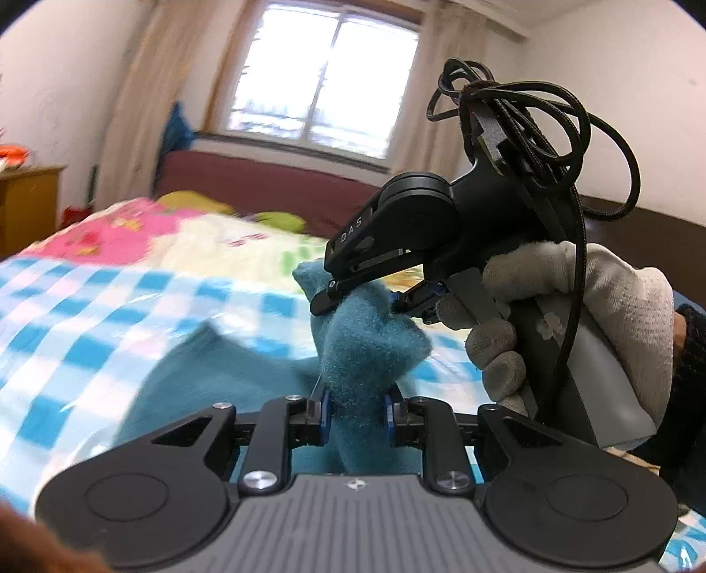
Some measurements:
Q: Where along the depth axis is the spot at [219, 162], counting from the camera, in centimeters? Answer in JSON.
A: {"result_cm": 186.1}
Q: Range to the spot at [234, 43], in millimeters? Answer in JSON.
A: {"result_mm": 1664}
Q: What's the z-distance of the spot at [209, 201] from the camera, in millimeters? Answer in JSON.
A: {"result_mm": 1791}
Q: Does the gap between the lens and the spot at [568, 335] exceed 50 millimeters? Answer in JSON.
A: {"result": true}
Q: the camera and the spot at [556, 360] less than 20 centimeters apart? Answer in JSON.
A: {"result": true}
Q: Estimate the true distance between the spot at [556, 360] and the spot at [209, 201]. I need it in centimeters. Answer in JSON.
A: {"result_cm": 204.5}
